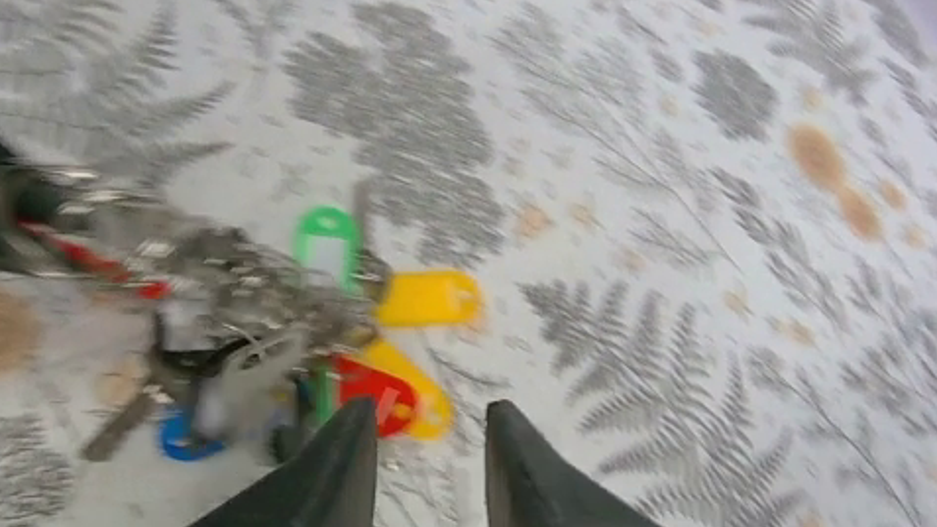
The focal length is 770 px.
Prompt: A graduated filter darkens the photo progressively toward its bottom edge. Which of the red-tagged key at column 393, row 398 or the yellow tag at column 440, row 295 gets darkened more?
Response: the red-tagged key

Prompt: Scrolling through this picture from its upper end, which of the red-tagged key at column 393, row 398 or the yellow tag at column 440, row 295 do you come across first?
Response: the yellow tag

